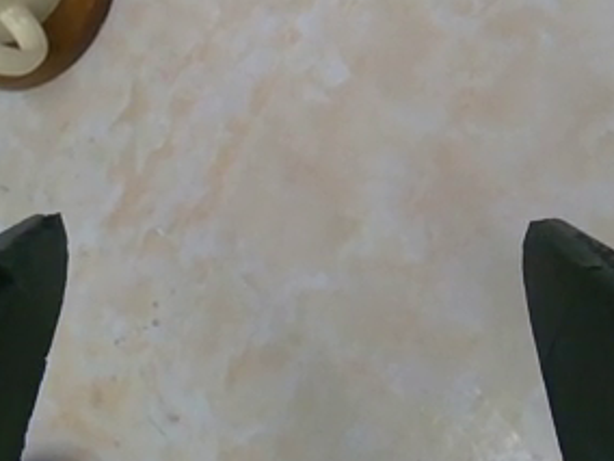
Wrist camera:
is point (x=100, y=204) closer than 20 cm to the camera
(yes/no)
no
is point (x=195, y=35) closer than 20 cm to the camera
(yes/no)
no
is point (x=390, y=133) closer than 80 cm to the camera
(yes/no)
yes
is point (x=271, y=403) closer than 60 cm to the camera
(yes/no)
yes
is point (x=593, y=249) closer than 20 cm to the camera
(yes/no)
yes
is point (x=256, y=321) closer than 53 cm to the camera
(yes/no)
yes
